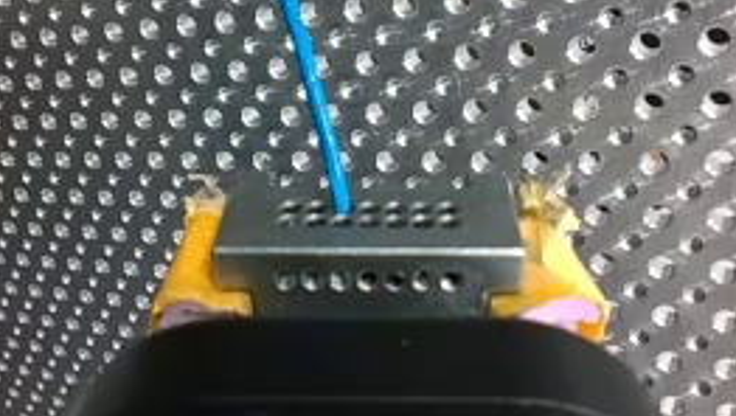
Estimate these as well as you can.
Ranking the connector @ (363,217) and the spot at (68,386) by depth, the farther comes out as the spot at (68,386).
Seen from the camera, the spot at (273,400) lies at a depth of 8.0 cm.
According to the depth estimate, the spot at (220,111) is 35.8 cm from the camera.
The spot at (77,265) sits 45.7 cm from the camera.
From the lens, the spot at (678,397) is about 32.3 cm away.
